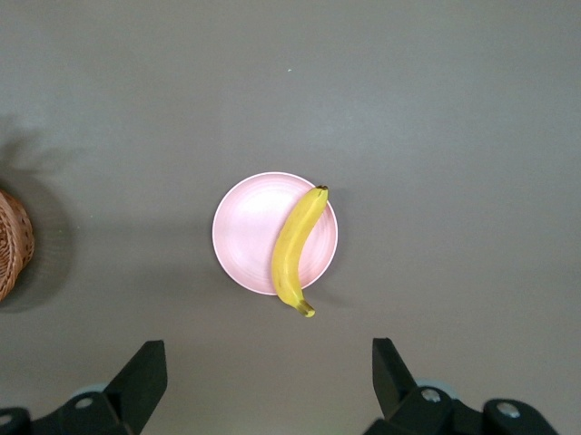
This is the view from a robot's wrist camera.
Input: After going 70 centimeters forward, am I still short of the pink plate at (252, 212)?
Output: Nope
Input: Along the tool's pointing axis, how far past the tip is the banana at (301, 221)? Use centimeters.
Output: Around 36.2 centimeters
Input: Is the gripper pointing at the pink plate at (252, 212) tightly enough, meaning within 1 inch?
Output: Nope
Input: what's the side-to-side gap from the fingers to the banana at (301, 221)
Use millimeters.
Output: 28 millimeters right
